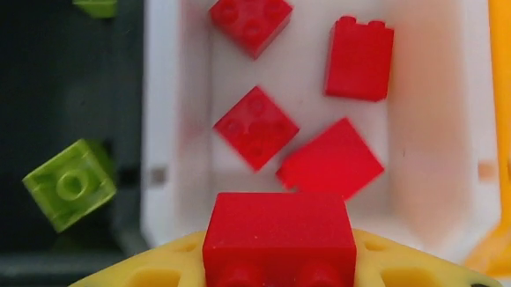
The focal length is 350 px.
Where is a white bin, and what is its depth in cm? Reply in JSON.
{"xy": [172, 83], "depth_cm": 11.6}
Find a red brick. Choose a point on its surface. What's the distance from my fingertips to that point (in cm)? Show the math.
Where the fingertips would meet: at (279, 250), depth: about 9.3 cm
Red brick: at (280, 234), depth: about 7.0 cm
Ahead = object depth - fingertip depth = 7.0 - 9.3 = -2.3 cm
Right of the fingertips: about 0.0 cm
Down from the fingertips: about -1.2 cm
Total distance = sqrt(ahead^2 + right^2 + down^2) = sqrt((-2.3)^2 + 0.0^2 + (-1.2)^2) = 2.6 cm
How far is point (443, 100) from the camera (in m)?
0.14
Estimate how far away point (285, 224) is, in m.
0.07
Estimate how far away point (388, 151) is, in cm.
19.3
